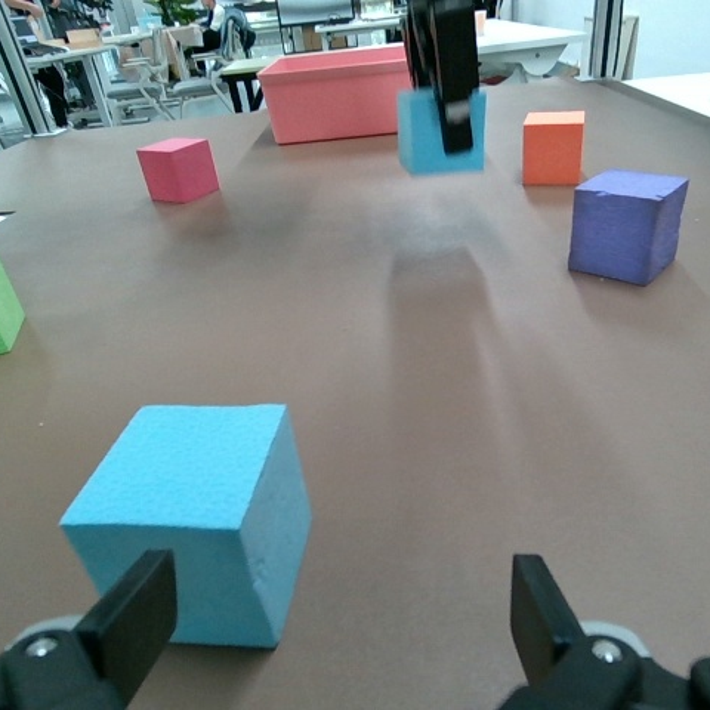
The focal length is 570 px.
tool-frame planar TCP move to the blue block at <197, 481>:
5.0 cm left, 1.7 cm up
remaining stroke from fingertips to the blue block at <197, 481>:
2.4 cm
